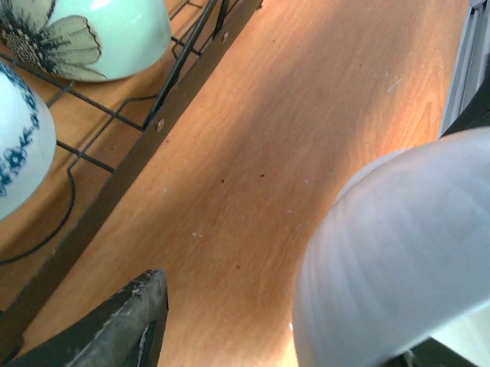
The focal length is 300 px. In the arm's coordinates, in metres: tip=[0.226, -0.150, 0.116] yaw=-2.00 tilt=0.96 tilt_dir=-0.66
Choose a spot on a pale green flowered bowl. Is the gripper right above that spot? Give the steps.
Pale green flowered bowl: pixel (99, 39)
Spot straight below the gripper: (192, 308)
Offset right in the picture ≈ -0.079 m
Offset up in the picture ≈ 0.146 m
Picture right, in the arm's axes = (cos(yaw), sin(yaw)) = (cos(-2.00), sin(-2.00)) = (-0.416, -0.909)
Picture up, in the arm's axes = (-sin(yaw), cos(yaw)) = (0.909, -0.416)
Move = offset right · picture right + offset up · picture up = -0.079 · (-0.416, -0.909) + 0.146 · (0.909, -0.416) = (0.166, 0.011) m
Target = tip + move = (0.226, -0.150) + (0.166, 0.011) = (0.392, -0.139) m
Length of the move = √(0.166² + 0.011²) = 0.166 m
Lined up (within 0.02 m)? 0.166 ≥ 0.02, so no
